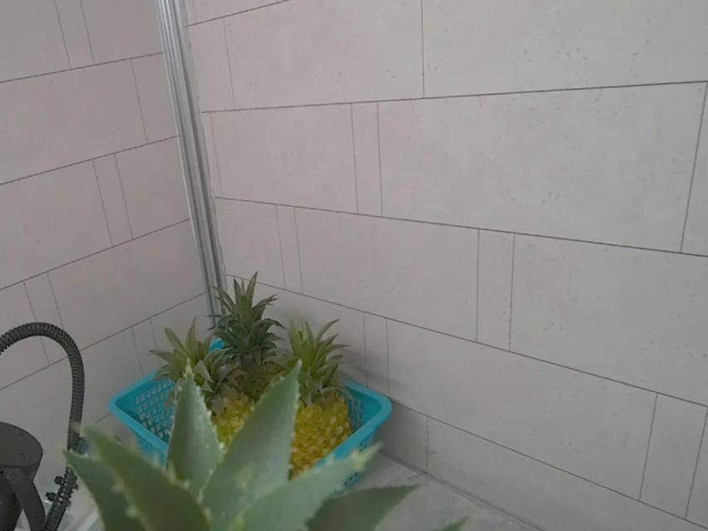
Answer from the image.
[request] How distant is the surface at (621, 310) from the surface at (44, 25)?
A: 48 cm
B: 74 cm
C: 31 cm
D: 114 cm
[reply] B
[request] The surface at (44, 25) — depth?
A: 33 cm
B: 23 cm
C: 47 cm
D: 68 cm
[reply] D
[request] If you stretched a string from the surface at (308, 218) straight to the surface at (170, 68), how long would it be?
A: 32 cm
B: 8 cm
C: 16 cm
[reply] A
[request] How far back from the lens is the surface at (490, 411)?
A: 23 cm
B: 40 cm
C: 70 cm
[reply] C
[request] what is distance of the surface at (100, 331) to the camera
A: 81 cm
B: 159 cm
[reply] A
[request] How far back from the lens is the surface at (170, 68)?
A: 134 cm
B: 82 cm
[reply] B
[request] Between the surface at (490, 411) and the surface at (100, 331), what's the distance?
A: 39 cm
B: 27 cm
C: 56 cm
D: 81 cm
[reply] C
